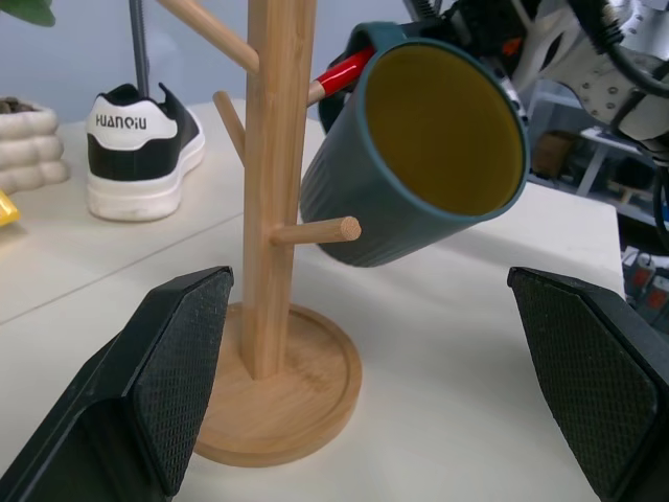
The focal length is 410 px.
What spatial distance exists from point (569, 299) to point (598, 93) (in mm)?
270

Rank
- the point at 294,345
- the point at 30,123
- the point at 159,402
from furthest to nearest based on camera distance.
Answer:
the point at 30,123 → the point at 294,345 → the point at 159,402

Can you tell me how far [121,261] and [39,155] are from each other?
0.668 feet

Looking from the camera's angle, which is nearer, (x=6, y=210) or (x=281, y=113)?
(x=281, y=113)

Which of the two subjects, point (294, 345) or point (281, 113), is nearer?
point (281, 113)

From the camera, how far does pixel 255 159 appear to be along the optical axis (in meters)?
0.191

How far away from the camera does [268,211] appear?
197 millimetres

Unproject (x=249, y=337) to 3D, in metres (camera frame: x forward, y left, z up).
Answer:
(0.240, 0.049, -0.050)

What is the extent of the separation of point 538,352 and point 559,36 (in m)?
0.229

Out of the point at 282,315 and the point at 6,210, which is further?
the point at 6,210

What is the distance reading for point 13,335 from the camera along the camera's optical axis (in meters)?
0.273

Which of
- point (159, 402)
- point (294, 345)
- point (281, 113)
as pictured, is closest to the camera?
point (159, 402)

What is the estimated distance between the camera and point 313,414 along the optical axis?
9.05 inches

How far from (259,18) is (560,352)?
16.3cm

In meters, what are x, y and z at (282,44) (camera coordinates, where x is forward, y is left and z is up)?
(0.173, 0.022, 0.088)

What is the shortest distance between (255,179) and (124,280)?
20.2 centimetres

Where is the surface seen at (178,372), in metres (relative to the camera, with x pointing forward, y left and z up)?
(0.069, 0.026, -0.020)

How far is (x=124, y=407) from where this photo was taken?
0.185ft

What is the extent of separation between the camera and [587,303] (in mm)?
73

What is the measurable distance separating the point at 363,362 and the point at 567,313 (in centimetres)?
23.3

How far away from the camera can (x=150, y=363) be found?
6.1 cm

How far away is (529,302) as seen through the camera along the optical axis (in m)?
0.093

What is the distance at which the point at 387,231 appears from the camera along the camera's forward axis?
189 mm
